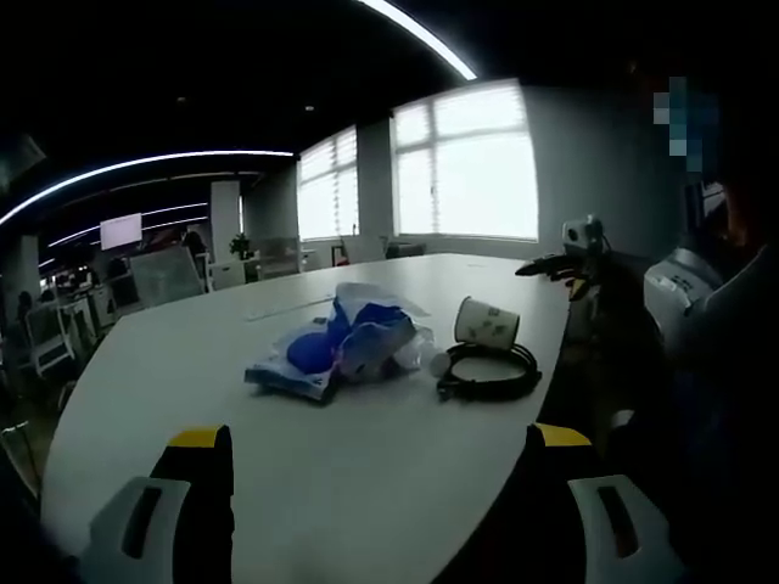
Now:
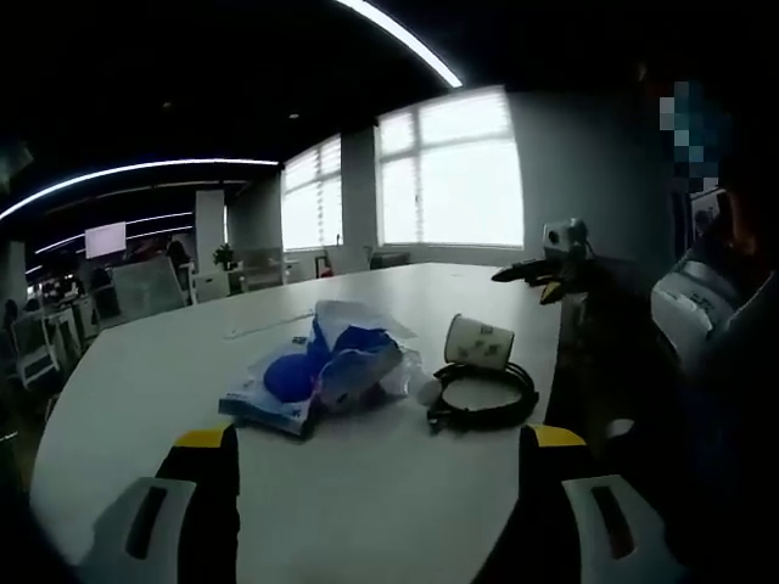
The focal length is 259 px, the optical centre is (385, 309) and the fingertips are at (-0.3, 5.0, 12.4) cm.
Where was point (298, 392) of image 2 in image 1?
[320, 365]
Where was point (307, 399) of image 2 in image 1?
[328, 370]
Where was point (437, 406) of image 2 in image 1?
[446, 378]
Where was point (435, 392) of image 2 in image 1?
[445, 365]
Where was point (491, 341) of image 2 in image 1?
[497, 322]
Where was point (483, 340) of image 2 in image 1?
[491, 320]
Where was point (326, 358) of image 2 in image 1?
[347, 331]
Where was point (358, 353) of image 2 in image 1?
[375, 326]
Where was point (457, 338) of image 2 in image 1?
[466, 319]
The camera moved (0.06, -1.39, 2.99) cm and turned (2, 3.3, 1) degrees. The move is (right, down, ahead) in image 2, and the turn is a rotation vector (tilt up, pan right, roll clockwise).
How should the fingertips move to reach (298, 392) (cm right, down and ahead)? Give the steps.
In image 1: (320, 365)
Lens distortion: too large to triangulate
Estimated depth ≈ 28.5 cm
Right of the camera ≈ -10.4 cm
Down from the camera ≈ 9.9 cm
From the fingertips = (right, down, depth) - fingertips = (-10.4, 9.9, 28.5) - (-0.3, 5.0, 12.4) = (-10.1, 4.9, 16.1) cm
If I closed now, would that point be between the fingertips? no
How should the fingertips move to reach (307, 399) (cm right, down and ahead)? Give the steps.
In image 1: (328, 370)
Lens distortion: too large to triangulate
Estimated depth ≈ 27.2 cm
Right of the camera ≈ -8.9 cm
Down from the camera ≈ 10.2 cm
From the fingertips = (right, down, depth) - fingertips = (-8.9, 10.2, 27.2) - (-0.3, 5.0, 12.4) = (-8.6, 5.2, 14.8) cm
If I closed now, would that point be between the fingertips? no
